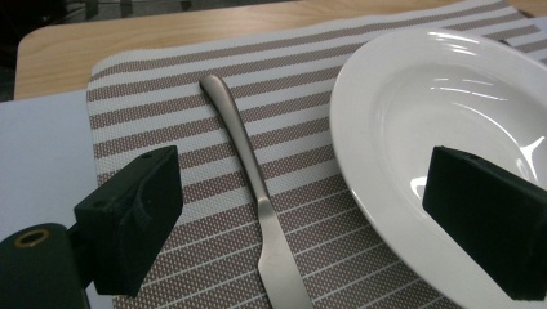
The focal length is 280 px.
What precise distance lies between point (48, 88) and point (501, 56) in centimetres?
35.7

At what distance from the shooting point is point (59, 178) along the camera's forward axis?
0.539 ft

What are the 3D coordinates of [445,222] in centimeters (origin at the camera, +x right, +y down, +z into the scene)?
(5.7, 2.2, 9.1)

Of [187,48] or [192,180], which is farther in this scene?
[187,48]

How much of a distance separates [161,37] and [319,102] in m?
0.16

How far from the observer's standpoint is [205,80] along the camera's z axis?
20.5 centimetres

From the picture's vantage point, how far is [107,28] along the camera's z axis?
0.26 m

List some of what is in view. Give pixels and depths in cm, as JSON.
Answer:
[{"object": "brown-and-white striped placemat", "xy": [155, 122], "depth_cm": 19.0}, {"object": "silver metal knife", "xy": [254, 187], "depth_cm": 17.2}]

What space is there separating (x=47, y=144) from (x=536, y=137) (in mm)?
340

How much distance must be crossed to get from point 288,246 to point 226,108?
0.10m

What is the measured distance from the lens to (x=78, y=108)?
0.619ft

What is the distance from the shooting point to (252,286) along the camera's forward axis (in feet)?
0.49

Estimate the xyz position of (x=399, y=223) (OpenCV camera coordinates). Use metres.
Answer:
(0.065, 0.036, 0.144)

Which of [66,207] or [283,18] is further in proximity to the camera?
[283,18]

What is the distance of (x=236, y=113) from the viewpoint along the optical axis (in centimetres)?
19.5

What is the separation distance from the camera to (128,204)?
6.6cm

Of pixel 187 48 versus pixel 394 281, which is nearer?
pixel 394 281

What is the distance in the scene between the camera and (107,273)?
65 millimetres
